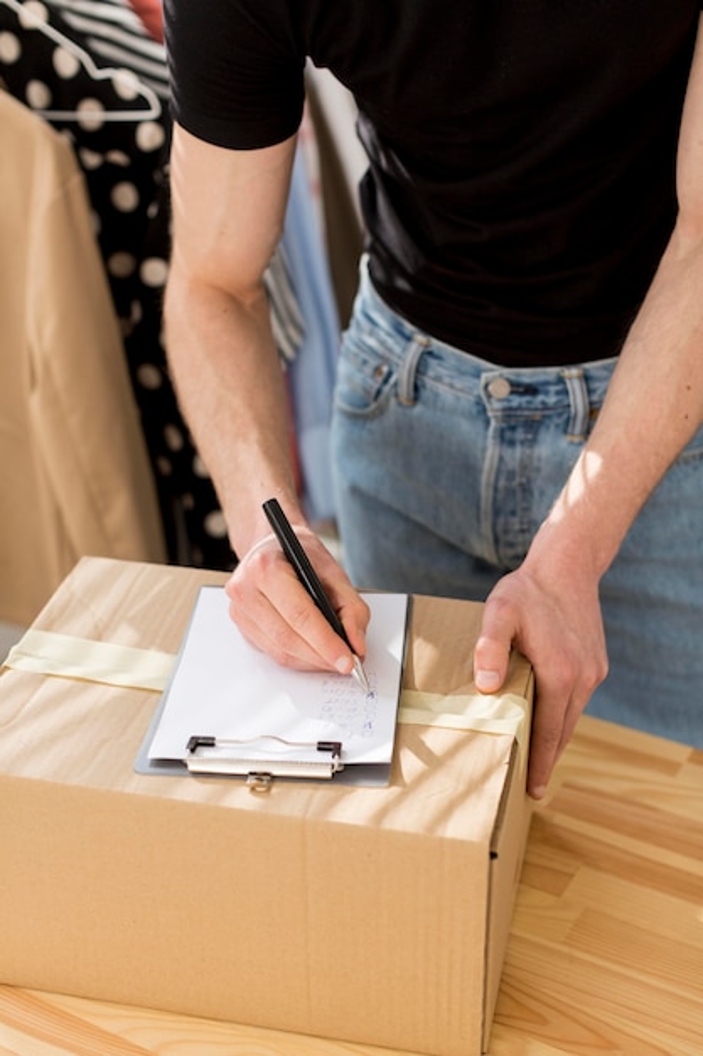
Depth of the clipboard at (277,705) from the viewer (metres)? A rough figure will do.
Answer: 1.25
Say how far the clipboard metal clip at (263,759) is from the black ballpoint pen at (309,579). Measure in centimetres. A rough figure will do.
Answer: 16
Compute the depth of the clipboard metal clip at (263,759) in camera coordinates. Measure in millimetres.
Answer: 1184
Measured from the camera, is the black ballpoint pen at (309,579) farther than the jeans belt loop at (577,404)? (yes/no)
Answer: No.
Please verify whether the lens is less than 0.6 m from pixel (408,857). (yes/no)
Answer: No.
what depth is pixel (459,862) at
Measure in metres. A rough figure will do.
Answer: 1.13
